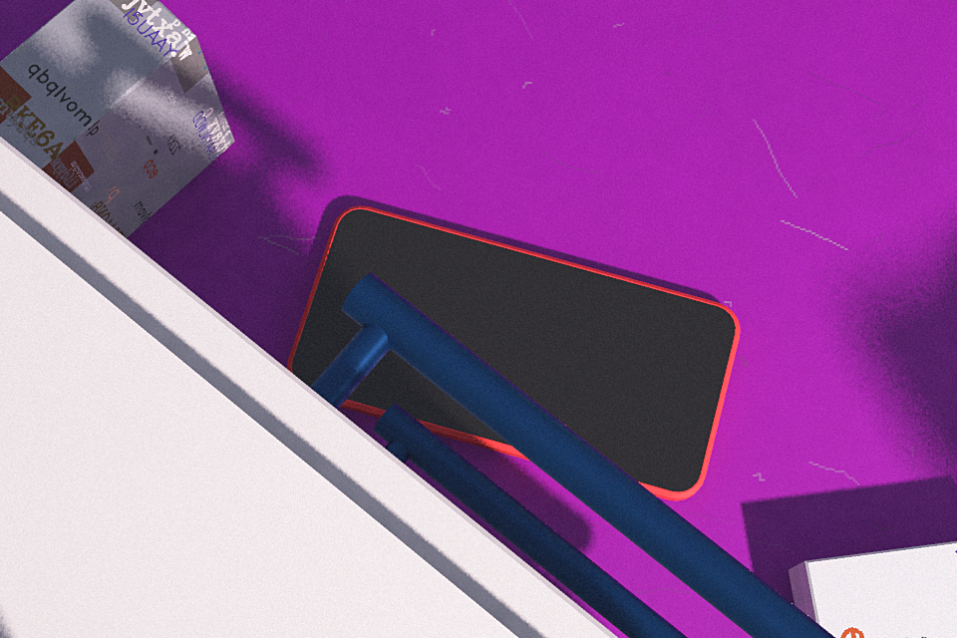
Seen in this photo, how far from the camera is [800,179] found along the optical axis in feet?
1.789

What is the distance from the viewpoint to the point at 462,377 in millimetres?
315

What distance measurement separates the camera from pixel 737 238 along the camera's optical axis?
1.766 ft

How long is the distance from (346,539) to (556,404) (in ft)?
0.902

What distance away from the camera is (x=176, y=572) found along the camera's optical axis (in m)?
0.239

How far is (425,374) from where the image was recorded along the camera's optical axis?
31.9 cm

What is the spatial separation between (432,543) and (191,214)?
0.310 meters

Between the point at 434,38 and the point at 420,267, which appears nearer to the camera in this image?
the point at 420,267

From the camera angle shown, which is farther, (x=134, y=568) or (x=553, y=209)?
(x=553, y=209)

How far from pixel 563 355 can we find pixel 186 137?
0.502 ft

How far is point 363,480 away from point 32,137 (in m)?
0.244

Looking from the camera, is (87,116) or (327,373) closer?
(327,373)

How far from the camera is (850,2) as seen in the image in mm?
567

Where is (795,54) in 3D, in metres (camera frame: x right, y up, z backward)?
(0.121, 0.101, -0.560)

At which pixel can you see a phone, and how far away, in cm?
(541,337), 51.8 cm

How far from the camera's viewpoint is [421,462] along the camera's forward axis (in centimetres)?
44.0

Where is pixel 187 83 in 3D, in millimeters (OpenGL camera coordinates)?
(-96, 78, -484)

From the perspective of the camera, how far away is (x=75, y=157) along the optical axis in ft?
1.515
